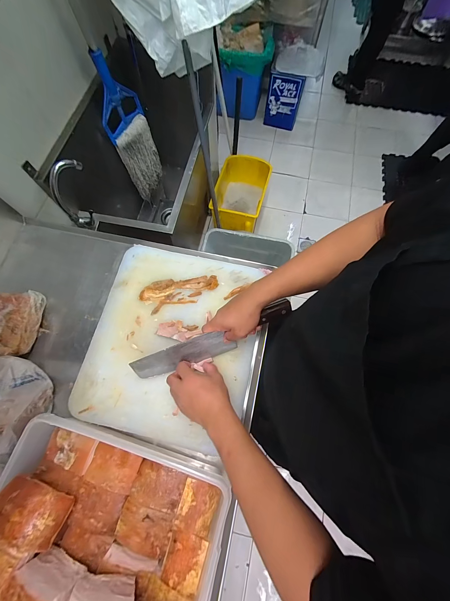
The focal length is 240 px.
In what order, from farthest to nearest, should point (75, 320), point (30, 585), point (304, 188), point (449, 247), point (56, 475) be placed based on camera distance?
point (304, 188) > point (75, 320) > point (56, 475) > point (30, 585) > point (449, 247)

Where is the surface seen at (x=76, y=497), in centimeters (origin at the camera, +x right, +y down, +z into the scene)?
(-25.2, 33.4, 40.9)

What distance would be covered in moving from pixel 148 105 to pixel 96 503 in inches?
53.54

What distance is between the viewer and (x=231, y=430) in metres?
0.364

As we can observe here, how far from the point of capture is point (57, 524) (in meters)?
0.366

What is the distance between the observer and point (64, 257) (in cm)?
60.9

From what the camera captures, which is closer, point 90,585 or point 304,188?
point 90,585

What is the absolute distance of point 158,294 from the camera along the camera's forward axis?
540 millimetres

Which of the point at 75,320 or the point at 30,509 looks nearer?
the point at 30,509

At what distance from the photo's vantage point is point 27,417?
1.472ft

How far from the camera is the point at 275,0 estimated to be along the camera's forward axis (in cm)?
138.0

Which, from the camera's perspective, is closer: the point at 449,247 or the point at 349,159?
the point at 449,247

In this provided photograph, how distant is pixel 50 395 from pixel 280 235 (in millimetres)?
1470

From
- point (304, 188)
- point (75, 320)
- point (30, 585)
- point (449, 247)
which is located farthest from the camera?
point (304, 188)

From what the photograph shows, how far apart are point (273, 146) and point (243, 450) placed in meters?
1.973

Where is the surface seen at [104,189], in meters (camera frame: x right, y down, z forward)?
(-0.537, -0.491, 1.070)

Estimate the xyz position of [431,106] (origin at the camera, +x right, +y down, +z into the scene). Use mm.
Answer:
(1588, -1489, 1850)

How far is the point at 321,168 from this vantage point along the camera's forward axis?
169.3 centimetres

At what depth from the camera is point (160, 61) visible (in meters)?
0.745

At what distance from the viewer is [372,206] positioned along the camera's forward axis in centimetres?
156.9

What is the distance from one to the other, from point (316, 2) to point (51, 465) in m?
2.324

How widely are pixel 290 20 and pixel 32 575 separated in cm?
245.2

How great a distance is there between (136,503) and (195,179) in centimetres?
123.8
